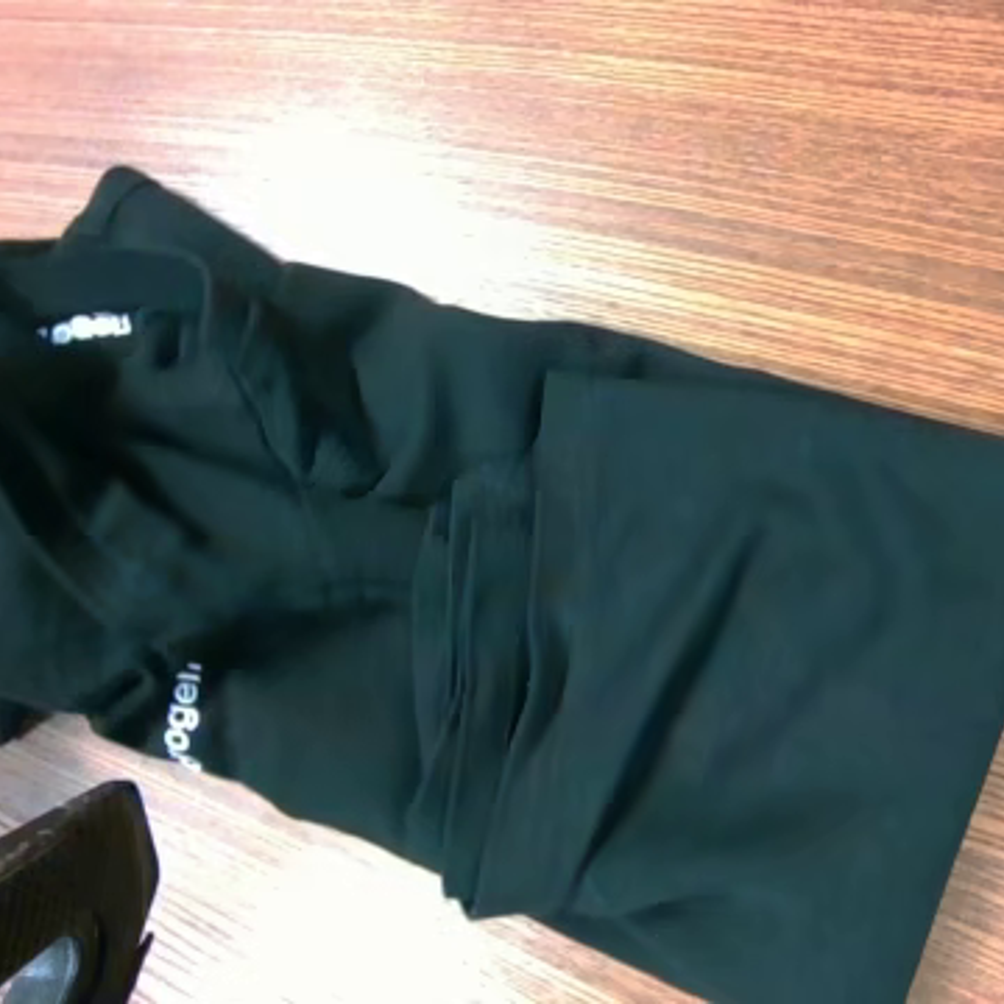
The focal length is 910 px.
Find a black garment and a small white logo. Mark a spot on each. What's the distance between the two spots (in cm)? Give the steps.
Black garment: at (567, 598), depth ≈ 29.4 cm
Small white logo: at (182, 712), depth ≈ 32.1 cm
Gap across the image ≈ 14.5 cm
Depth gap = 32.1 − 29.4 = 2.7 cm
Total distance = √(gap across the image² + depth gap²) = √(14.5² + 2.7²) = 14.7 cm
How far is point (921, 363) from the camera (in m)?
0.27
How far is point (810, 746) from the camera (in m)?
0.27
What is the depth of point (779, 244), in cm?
29.1
